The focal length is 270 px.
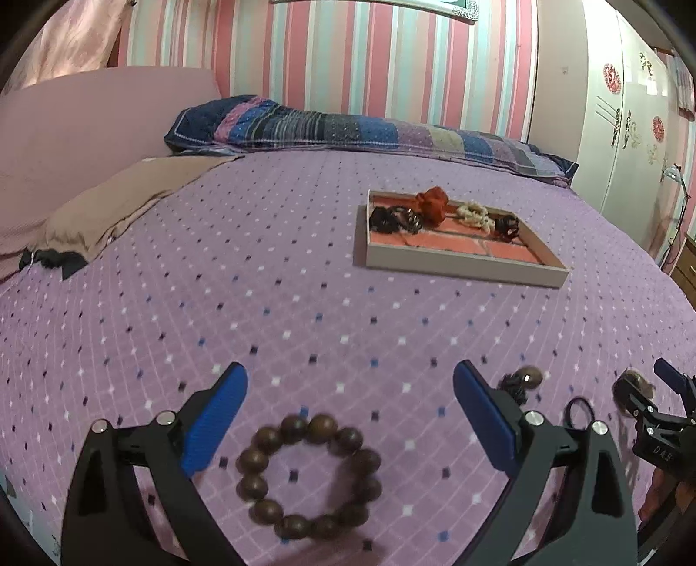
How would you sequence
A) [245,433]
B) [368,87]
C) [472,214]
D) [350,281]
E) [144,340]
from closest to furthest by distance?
[245,433], [144,340], [350,281], [472,214], [368,87]

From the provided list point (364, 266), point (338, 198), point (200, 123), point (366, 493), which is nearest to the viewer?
point (366, 493)

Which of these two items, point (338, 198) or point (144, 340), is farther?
point (338, 198)

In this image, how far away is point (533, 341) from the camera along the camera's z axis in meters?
0.250

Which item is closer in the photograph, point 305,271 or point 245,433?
point 245,433

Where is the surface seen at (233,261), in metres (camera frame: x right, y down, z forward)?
(-0.155, -0.033, 0.340)

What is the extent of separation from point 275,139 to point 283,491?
122.4cm

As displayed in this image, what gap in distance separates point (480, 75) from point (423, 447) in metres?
2.107

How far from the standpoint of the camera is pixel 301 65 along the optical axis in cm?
129.6

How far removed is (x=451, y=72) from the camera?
1279mm

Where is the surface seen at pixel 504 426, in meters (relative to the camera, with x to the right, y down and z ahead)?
(0.049, 0.044, 0.065)

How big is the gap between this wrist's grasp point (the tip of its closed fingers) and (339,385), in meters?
0.089

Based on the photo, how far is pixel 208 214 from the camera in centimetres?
47.2

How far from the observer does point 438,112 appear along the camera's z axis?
1481 mm

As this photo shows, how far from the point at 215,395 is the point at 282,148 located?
1177 mm

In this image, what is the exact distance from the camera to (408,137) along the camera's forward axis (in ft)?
3.455

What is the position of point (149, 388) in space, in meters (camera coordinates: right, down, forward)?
(-0.174, 0.090, 0.174)

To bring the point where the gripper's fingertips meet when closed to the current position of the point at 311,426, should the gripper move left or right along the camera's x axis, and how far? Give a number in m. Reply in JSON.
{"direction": "left", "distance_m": 0.025}

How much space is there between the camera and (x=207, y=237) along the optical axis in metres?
0.392

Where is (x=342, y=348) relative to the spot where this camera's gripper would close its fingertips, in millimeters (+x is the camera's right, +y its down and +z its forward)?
(-5, 22, 108)

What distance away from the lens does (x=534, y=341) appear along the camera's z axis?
252 mm

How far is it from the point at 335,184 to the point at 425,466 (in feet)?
2.059

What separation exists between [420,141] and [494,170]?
1.326ft

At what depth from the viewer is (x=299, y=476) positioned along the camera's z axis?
0.480 feet

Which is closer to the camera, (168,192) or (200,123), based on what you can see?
(168,192)

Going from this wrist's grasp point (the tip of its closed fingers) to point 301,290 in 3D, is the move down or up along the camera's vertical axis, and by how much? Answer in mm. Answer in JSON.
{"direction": "up", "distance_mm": 29}

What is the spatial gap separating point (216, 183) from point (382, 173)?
1.583 ft
